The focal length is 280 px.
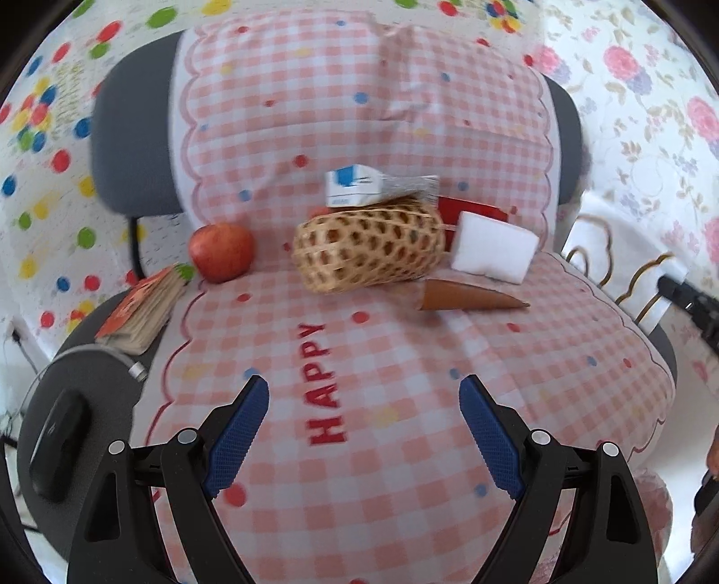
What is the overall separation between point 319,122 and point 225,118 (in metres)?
0.108

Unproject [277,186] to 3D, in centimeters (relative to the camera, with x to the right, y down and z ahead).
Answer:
(-9.7, -13.8, 28.8)

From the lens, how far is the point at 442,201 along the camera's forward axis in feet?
1.082

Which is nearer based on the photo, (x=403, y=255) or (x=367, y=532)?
(x=367, y=532)

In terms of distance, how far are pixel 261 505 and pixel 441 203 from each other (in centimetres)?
36.0

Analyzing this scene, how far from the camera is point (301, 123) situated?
248 millimetres

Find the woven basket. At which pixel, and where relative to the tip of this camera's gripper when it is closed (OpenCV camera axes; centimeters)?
[369, 249], offset (0.6, -7.9, 8.4)

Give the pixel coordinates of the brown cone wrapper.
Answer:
(467,296)

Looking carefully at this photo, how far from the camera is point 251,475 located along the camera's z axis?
13.0cm

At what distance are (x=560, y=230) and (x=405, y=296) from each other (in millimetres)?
641

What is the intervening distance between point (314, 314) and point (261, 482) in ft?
0.493

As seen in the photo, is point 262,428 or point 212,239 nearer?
point 262,428

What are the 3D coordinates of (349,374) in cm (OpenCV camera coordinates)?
(-0.9, 4.8, 19.0)

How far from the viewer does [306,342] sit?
8.53 inches

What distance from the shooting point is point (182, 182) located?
0.255m

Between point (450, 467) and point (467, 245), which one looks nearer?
point (450, 467)

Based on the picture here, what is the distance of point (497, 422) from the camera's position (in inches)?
3.03

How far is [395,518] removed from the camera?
113 millimetres

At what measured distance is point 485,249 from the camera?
0.296 metres
